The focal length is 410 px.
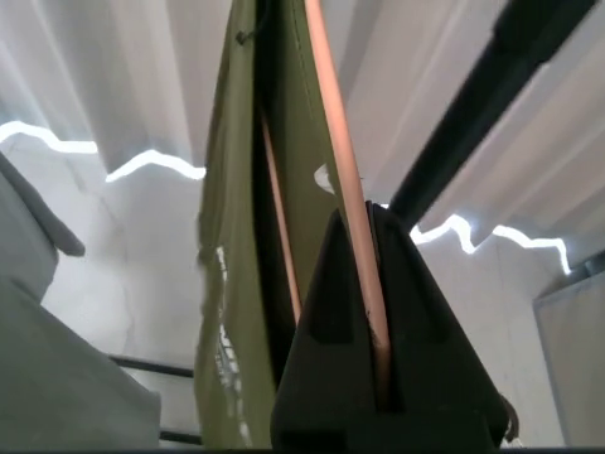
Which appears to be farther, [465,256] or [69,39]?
[465,256]

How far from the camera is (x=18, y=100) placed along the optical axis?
4.100ft

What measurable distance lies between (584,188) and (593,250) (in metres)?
0.336

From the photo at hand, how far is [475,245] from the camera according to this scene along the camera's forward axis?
1.398m

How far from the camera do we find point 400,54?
0.865 meters

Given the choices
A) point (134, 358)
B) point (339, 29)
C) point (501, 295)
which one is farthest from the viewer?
point (501, 295)

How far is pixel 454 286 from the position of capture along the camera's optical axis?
4.276ft

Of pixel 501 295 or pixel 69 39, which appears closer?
pixel 69 39

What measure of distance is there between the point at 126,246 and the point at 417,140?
0.883 metres

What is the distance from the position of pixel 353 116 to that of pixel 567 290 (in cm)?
87.6

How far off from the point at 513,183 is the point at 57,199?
53.37 inches

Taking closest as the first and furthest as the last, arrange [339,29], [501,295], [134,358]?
[339,29] → [134,358] → [501,295]

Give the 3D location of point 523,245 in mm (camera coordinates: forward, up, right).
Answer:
(1429, -66, 809)

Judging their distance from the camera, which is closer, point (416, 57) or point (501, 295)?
point (416, 57)

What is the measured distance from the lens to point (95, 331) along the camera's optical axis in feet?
3.573

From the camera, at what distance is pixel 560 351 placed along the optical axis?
47.18 inches

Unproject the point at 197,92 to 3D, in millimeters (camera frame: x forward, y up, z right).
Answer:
(1081, 353, -273)

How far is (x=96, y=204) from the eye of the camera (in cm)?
126.0

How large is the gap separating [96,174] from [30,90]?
0.283m

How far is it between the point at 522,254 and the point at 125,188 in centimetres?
136.5

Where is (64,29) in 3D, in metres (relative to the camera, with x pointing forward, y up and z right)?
(0.942, 0.446, -0.535)

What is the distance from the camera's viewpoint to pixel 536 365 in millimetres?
1217

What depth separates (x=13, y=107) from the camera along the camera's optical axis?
4.227 feet
